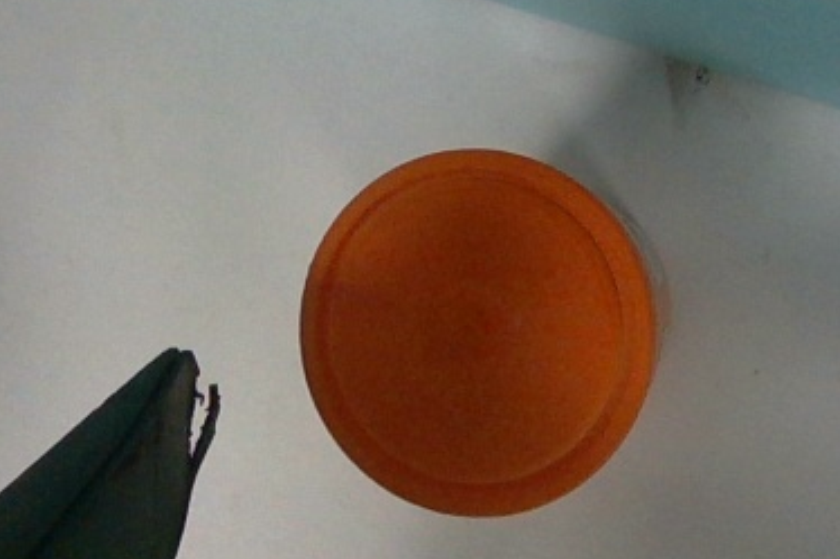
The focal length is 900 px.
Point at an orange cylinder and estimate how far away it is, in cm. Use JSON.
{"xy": [477, 331], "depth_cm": 11.3}
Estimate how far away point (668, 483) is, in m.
0.179
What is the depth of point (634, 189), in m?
0.188
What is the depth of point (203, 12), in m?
0.216
